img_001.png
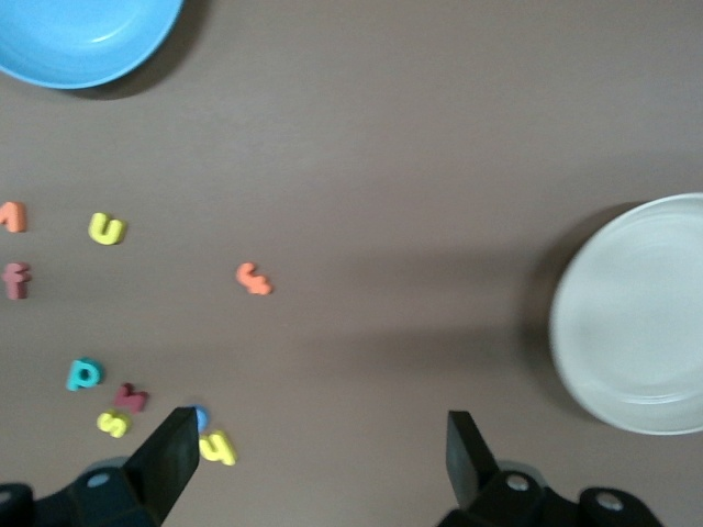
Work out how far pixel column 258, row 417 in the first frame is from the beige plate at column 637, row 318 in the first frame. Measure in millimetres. 342 mm
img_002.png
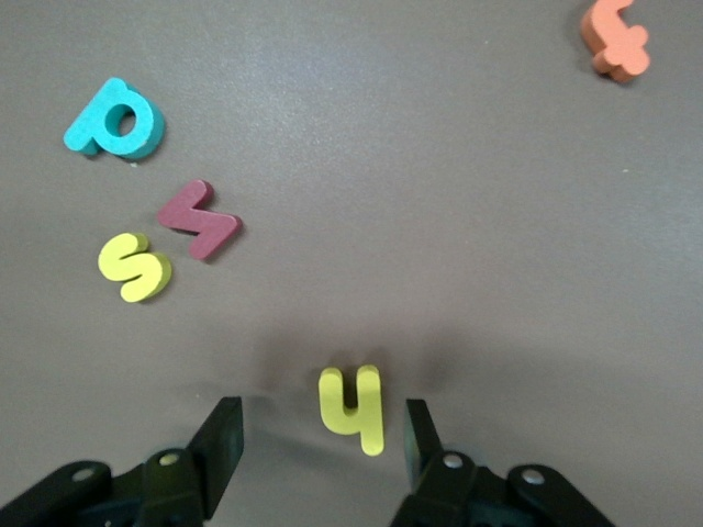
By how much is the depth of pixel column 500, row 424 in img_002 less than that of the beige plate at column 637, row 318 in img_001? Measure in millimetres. 185 mm
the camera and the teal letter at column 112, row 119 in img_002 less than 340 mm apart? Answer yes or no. Yes
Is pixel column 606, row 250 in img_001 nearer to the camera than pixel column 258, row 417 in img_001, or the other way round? Pixel column 606, row 250 in img_001
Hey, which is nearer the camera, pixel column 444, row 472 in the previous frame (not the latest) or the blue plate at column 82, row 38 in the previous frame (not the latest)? The blue plate at column 82, row 38 in the previous frame (not the latest)
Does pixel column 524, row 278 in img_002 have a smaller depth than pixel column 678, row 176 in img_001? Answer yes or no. Yes
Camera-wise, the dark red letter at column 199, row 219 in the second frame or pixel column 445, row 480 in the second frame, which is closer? Pixel column 445, row 480 in the second frame
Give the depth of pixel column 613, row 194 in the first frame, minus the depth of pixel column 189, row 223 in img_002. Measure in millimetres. 186 mm
